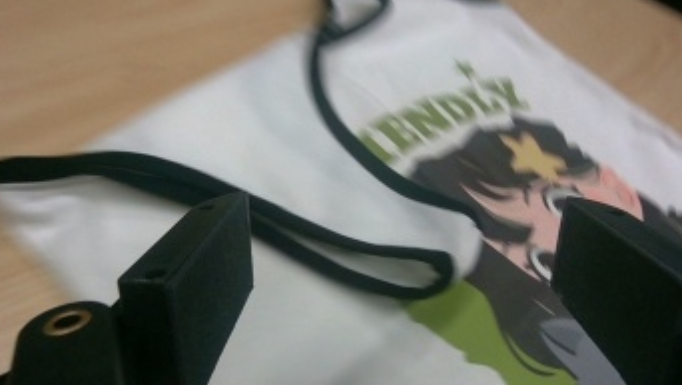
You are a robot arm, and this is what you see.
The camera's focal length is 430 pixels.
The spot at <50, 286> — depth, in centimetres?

Approximately 15.2 centimetres.

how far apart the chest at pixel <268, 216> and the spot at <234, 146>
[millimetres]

Approximately 42 millimetres.

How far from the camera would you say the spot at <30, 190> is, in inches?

Approximately 6.6 inches.

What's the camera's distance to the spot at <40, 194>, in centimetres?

Approximately 16.7 centimetres.

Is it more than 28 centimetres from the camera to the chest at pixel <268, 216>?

No.

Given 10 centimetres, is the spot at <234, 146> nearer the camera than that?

No.

